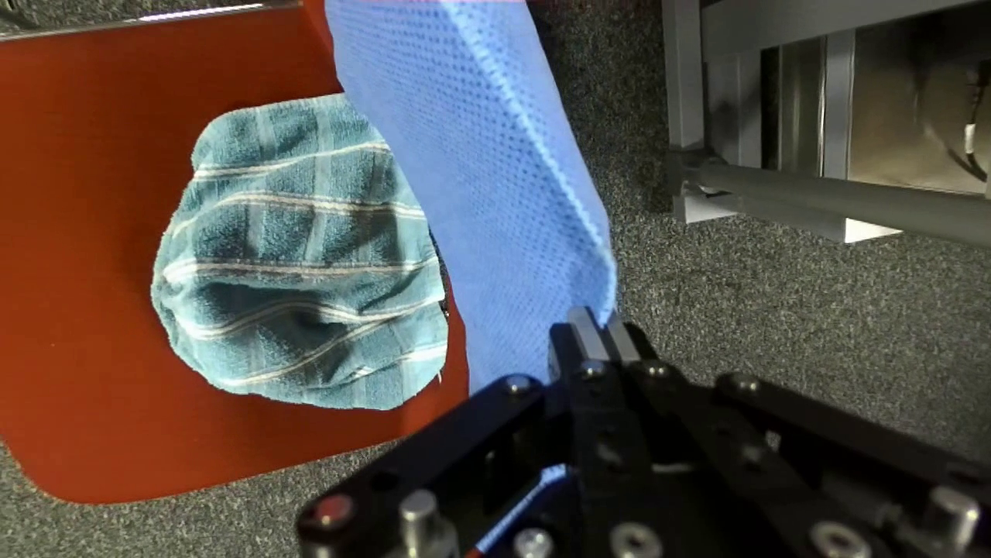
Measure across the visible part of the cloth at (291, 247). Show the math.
Physical size ≈ 28.2 cm
Edges: (271, 105), (313, 404)
Size in pixels = √((313 − 271)² + (404 − 105)²) = 302 px
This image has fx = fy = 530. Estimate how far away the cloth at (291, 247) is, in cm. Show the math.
Depth = focal length × physical size ÷ size in pixels = 530 × 28.2 ÷ 302 = 49.5 cm
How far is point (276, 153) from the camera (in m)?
0.467
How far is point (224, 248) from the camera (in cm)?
40.7
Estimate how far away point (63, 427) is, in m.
0.518
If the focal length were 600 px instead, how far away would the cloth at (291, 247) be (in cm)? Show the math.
Depth = focal length × physical size ÷ size in pixels = 600 × 28.2 ÷ 302 = 56.0 cm
